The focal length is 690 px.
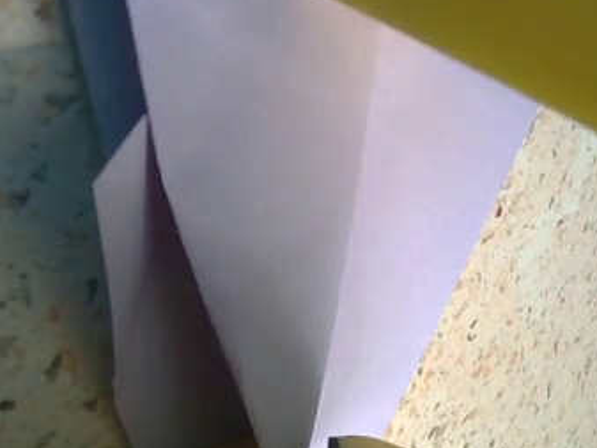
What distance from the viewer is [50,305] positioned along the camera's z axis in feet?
0.208

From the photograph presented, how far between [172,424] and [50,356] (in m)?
0.019

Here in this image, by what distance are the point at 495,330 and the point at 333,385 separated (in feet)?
0.169

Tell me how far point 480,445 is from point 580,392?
0.198ft

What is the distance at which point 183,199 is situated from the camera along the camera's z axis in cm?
6.6

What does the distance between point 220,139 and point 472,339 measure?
8.3cm

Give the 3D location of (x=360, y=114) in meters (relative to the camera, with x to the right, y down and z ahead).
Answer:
(0.007, -0.013, 0.081)

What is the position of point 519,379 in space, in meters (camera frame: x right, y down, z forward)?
(0.051, 0.036, 0.158)

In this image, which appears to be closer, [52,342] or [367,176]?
[52,342]

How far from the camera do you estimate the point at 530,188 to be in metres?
0.131

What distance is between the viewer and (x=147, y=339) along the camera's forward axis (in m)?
0.071

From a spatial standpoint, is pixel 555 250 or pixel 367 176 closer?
pixel 367 176

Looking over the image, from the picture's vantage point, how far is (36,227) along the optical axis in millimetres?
60

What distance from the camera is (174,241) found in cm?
7.0

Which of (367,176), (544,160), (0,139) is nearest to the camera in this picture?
(0,139)

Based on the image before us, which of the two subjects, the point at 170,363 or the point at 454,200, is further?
the point at 454,200

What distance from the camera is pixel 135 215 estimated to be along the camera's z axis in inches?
2.52

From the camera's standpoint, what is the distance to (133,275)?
66 mm

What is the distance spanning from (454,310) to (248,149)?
67 millimetres

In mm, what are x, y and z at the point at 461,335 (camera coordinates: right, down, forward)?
(30, 21, 129)

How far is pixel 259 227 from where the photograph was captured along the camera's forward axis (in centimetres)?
7.4

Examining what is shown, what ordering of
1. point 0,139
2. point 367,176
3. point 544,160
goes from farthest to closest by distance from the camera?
point 544,160
point 367,176
point 0,139

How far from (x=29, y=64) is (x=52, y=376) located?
0.030 meters
